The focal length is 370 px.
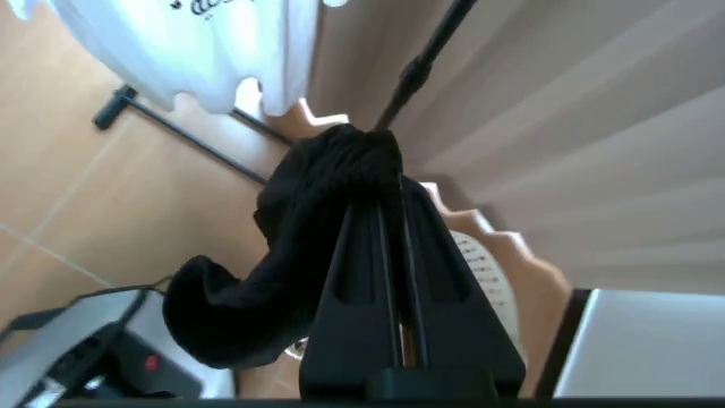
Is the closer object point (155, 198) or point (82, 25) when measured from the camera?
point (82, 25)

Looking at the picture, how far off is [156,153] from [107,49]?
64.2cm

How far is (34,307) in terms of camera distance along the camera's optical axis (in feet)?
3.438

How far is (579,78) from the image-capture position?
0.633 meters

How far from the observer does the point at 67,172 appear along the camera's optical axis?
3.724ft

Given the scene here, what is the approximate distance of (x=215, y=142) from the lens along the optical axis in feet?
4.033

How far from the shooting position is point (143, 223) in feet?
3.785

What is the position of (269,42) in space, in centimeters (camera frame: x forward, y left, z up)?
(70.4, 17.0, 30.2)

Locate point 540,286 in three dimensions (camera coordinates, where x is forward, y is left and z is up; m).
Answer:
(1.431, -0.719, -0.338)

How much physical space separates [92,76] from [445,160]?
1194 mm

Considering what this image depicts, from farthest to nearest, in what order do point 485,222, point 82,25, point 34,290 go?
point 485,222 > point 34,290 > point 82,25

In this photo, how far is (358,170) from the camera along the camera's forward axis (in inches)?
4.05

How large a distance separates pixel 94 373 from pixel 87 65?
0.976m

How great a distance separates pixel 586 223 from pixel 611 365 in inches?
18.70

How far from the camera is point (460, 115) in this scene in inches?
36.70

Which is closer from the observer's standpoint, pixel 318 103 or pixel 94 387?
pixel 94 387

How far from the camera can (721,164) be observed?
625 millimetres

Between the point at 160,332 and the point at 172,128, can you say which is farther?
the point at 172,128

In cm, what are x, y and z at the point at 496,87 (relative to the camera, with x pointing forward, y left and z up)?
(77.7, -29.5, 23.8)

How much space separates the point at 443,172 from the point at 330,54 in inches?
20.91

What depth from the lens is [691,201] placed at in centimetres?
73.5

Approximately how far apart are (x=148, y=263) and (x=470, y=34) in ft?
3.594

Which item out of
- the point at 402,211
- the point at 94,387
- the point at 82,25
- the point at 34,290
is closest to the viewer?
the point at 402,211
